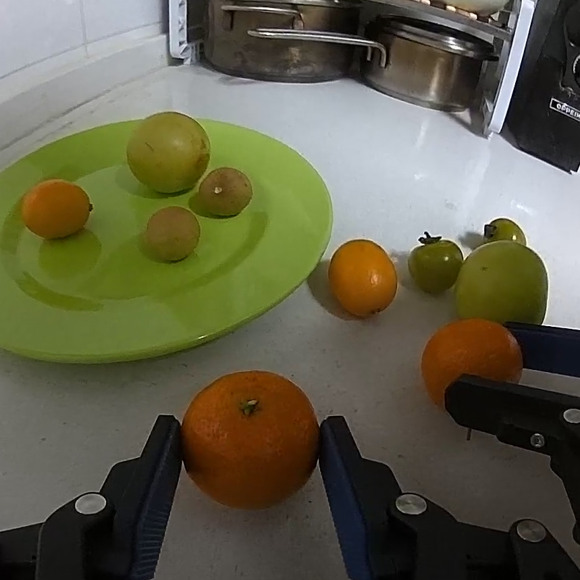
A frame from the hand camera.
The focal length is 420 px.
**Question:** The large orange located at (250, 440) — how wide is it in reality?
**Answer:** 3.8 centimetres

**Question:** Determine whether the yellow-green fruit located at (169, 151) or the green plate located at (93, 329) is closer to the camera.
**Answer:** The green plate

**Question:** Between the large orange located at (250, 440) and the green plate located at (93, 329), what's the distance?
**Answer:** 8.8 centimetres

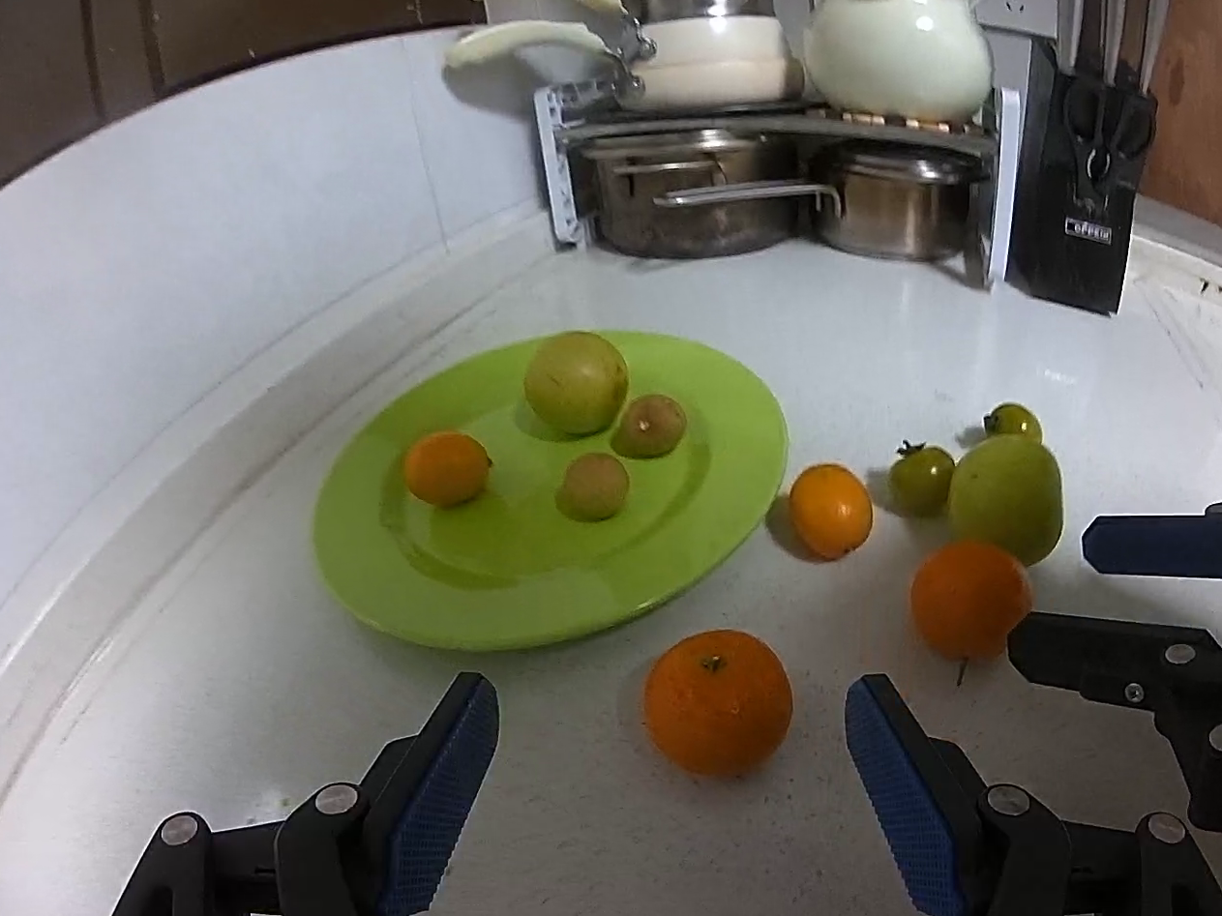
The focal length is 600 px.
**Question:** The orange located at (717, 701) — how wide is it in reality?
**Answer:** 4.0 centimetres

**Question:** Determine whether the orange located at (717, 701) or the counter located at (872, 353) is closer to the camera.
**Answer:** The orange

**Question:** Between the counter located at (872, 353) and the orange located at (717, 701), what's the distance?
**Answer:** 26.5 centimetres

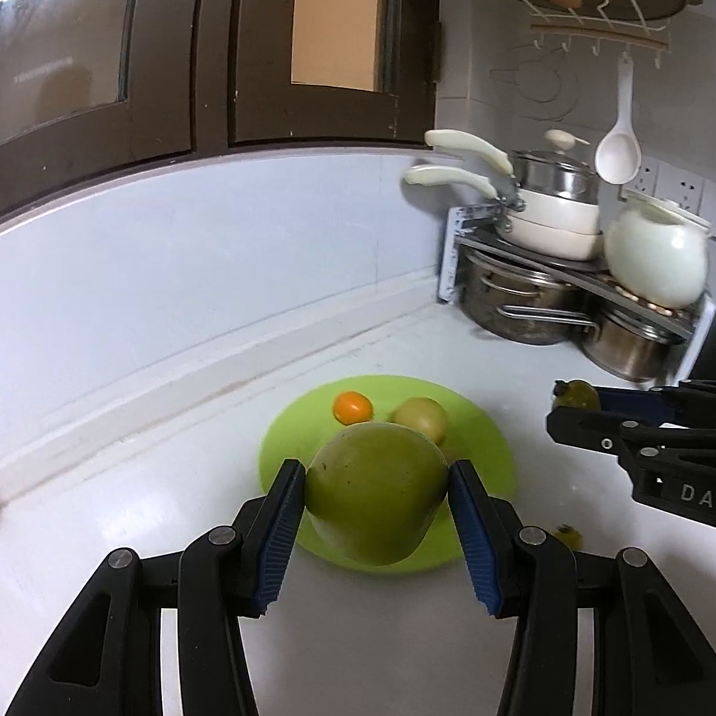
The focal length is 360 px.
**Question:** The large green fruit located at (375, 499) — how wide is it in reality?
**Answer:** 4.2 centimetres

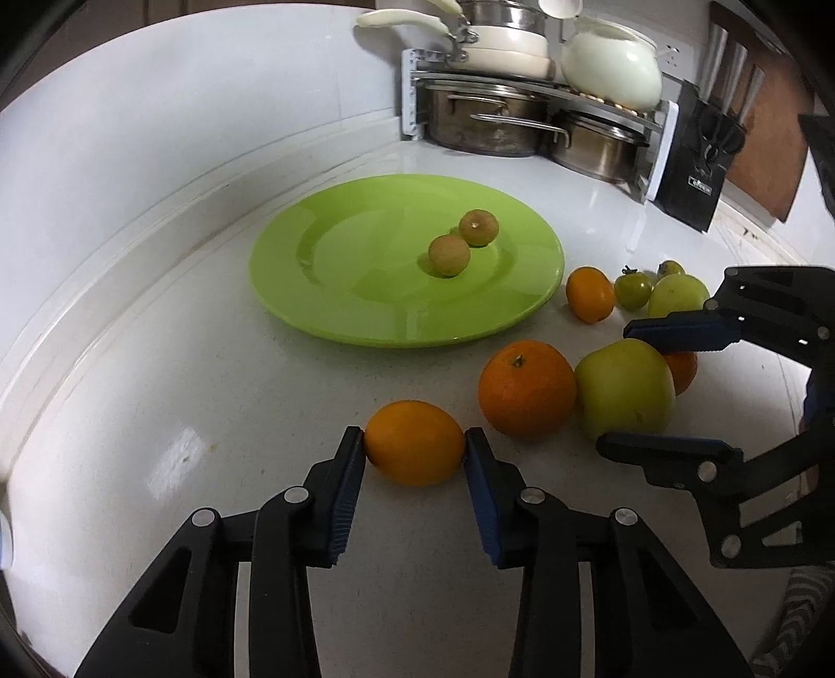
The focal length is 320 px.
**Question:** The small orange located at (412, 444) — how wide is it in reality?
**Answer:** 3.6 centimetres

